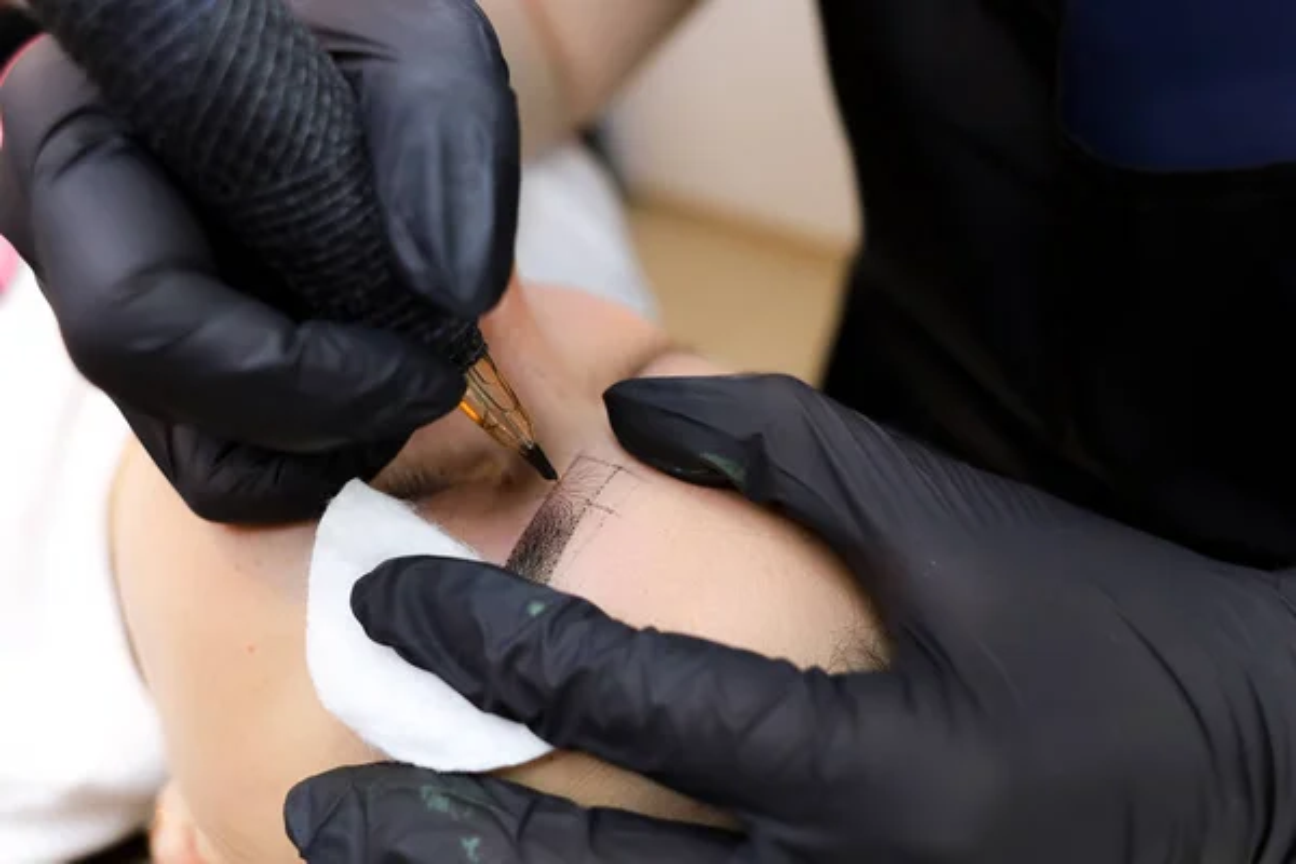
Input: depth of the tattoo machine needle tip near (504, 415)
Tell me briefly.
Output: About 263 mm from the camera.
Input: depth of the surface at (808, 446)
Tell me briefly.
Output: About 266 mm from the camera.
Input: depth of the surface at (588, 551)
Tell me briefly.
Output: About 260 mm from the camera.
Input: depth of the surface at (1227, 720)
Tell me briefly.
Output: About 255 mm from the camera.
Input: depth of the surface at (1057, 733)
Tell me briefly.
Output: About 245 mm from the camera.
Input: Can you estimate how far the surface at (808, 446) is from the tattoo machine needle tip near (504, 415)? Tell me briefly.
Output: About 45 mm, straight-line.
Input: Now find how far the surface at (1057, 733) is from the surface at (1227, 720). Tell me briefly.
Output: Approximately 29 mm.
